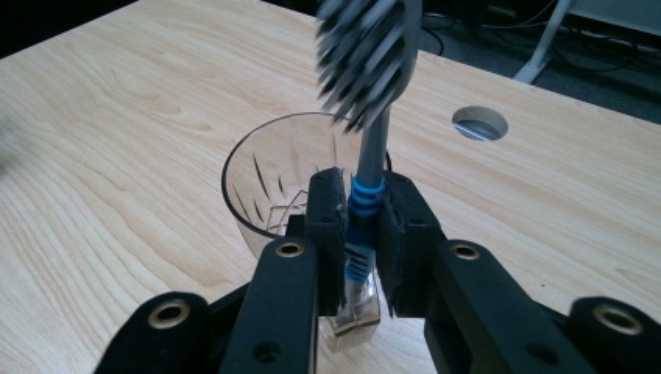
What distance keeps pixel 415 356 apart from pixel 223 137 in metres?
0.24

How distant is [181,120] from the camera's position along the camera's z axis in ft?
1.12

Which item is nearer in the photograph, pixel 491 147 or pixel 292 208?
pixel 292 208

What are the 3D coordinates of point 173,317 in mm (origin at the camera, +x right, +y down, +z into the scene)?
(-28, 24, 61)

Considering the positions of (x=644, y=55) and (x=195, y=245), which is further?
(x=644, y=55)

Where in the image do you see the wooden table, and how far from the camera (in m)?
(117, 117), 0.352 m

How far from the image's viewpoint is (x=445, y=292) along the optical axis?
2.66 inches

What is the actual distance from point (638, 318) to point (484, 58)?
173.2 cm

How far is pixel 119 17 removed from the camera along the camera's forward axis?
507 mm

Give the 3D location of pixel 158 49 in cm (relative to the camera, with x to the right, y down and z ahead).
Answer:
(-22.4, -18.0, 43.9)

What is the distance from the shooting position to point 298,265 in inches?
2.68

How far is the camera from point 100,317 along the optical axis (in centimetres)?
21.9

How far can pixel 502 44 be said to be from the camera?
63.11 inches

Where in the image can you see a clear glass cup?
(261, 183)

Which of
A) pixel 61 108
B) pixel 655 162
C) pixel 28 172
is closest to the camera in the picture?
pixel 655 162

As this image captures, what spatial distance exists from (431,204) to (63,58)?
1.631 ft

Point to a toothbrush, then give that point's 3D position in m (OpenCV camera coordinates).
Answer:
[374, 144], at (0.011, -0.010, 0.083)

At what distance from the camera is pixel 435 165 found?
28.6 centimetres

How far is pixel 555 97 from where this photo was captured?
1.092 feet

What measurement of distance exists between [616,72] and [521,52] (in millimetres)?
378
